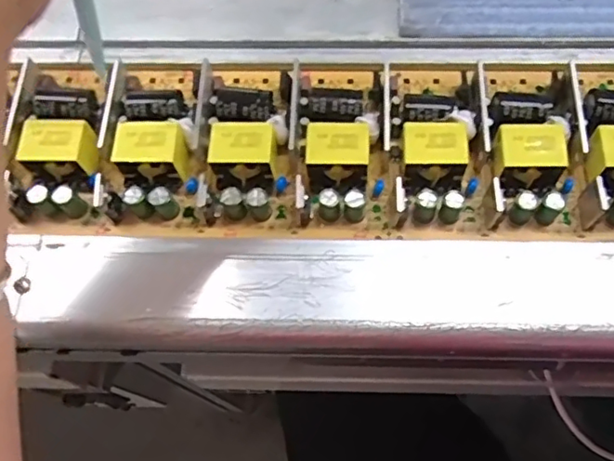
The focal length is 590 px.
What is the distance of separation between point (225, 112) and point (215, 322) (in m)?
0.103

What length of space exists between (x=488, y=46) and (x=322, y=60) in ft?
0.278

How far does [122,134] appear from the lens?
280 mm

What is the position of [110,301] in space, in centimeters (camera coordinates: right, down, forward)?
(-8.5, 3.1, 25.9)

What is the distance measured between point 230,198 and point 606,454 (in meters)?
0.270

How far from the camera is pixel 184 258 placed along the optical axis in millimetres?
266

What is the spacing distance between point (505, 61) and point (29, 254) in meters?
0.248

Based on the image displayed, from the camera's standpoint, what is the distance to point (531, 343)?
240 millimetres

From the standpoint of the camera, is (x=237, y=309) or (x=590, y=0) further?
(x=590, y=0)

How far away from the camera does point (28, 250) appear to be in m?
0.274

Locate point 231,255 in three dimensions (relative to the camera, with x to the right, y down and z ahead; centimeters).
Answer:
(-3.3, 1.1, 26.3)

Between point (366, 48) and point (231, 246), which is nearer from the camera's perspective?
point (231, 246)

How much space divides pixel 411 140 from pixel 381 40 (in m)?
0.070

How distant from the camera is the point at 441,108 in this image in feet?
0.910

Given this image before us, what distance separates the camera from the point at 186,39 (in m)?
0.313

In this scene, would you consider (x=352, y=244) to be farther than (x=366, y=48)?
No

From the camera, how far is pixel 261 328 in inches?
9.82

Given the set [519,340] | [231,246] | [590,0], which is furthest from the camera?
[590,0]

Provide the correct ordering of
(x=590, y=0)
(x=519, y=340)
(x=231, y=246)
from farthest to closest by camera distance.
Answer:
(x=590, y=0)
(x=231, y=246)
(x=519, y=340)

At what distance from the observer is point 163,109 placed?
289 mm

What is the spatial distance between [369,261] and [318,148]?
5.7 centimetres

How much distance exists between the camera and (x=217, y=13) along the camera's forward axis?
31.8cm

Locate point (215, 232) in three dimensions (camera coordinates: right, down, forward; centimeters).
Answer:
(-4.3, 0.1, 27.8)
